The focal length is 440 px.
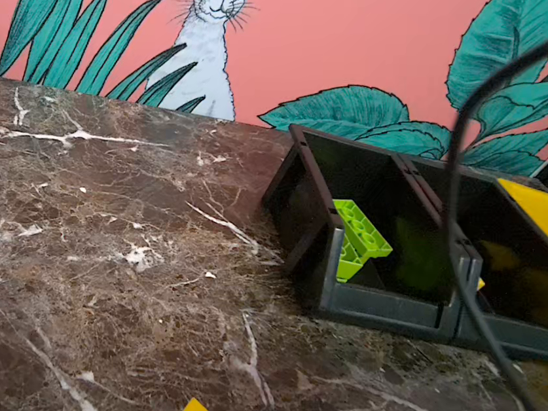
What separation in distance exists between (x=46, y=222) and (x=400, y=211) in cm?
33.4

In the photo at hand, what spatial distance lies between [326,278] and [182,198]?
15.4 cm

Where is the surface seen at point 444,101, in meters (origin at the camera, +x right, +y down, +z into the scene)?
(0.234, -0.146, 0.780)

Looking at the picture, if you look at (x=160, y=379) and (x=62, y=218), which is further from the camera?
(x=62, y=218)

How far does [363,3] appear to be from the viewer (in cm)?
62.1

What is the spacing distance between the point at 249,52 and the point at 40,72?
0.887 ft

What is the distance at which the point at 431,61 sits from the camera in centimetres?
72.3

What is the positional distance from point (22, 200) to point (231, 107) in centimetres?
36.0

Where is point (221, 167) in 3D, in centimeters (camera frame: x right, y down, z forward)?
(-6.2, -4.1, 51.3)

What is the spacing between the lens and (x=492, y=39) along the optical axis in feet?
2.421

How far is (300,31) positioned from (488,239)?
0.305 m

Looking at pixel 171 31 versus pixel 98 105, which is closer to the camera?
pixel 98 105

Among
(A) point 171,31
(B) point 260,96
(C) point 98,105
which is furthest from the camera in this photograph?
(B) point 260,96

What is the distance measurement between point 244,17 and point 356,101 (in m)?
0.225

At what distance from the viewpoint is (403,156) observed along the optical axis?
52.2 cm

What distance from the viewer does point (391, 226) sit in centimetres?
49.1

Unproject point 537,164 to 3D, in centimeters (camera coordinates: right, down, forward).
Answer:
(41.7, -6.6, 94.8)

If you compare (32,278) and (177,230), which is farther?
(177,230)

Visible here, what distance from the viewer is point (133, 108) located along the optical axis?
1.702 ft

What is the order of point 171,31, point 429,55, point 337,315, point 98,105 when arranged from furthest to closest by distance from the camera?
point 429,55 → point 171,31 → point 98,105 → point 337,315

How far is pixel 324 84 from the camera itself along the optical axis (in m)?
0.676

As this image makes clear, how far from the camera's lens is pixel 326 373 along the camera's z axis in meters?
0.370

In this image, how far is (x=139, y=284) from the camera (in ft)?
1.103
